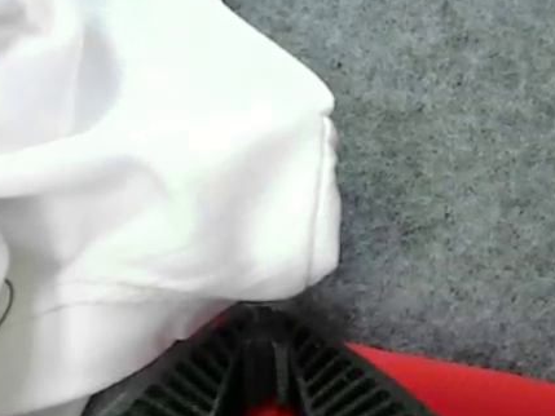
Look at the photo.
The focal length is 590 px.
- line length the crumpled white shirt near (x=95, y=144) to the point at (x=383, y=393): 63 mm
- the point at (x=371, y=261) → the point at (x=307, y=13) length: 64 mm
- Euclidean the point at (x=468, y=401)–the point at (x=333, y=371): 33 mm
- more remote of the crumpled white shirt near (x=95, y=144) and the point at (x=520, y=230): The point at (x=520, y=230)
- distance the point at (x=4, y=331) to the point at (x=520, y=230): 115 mm
- the point at (x=307, y=13) distance from lens: 149 mm
